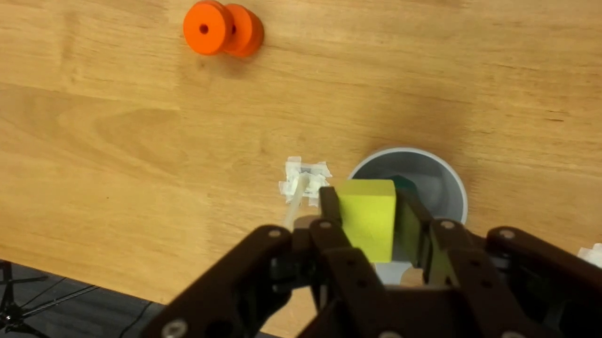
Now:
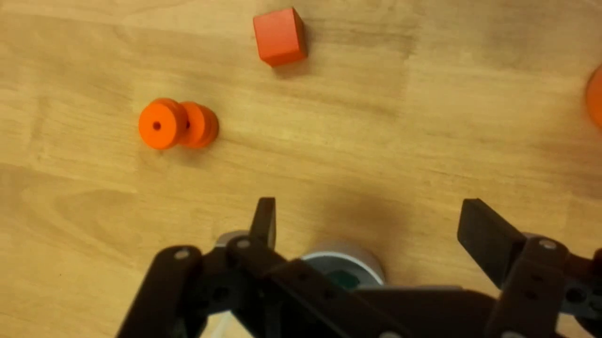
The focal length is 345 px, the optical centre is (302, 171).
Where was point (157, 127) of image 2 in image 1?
[204, 31]
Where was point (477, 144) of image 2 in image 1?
[548, 32]
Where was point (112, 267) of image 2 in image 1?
[159, 187]
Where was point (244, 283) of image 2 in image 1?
on the gripper
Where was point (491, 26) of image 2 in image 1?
out of view
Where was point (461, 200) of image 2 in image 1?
[526, 95]
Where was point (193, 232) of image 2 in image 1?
[241, 146]
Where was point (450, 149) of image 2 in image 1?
[518, 40]
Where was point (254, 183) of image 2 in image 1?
[303, 92]
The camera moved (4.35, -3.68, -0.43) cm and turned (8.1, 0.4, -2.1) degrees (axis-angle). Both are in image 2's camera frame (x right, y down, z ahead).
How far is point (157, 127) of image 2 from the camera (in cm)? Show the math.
Same point in image 1: (204, 31)
Lens distortion: small
With the camera's turn undone = (204, 31) rotated by (-8.1, -0.4, 2.1) degrees = (210, 82)
Shift in x = 210 − 157 = 53 px
Pixels from centre = 210 − 302 = -92 px
Depth = (focal length × move right − pixels from centre × move ahead) / shift = (345 × 4.35 − (-92) × (-0.43)) / 53 = (1500.75 − 39.56) / 53 = 1461.19 / 53 = 27.6 cm
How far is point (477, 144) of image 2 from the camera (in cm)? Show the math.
Same point in image 1: (548, 32)
Lens distortion: small
With the camera's turn undone = (548, 32) rotated by (-8.1, -0.4, 2.1) degrees = (538, 95)
Shift in x = 538 − 477 = 61 px
Pixels from centre = 538 − 302 = 236 px
Depth = (focal length × move right − pixels from centre × move ahead) / shift = (345 × 4.35 − 236 × (-0.43)) / 61 = (1500.75 − (-101.48)) / 61 = 1602.23 / 61 = 26.3 cm
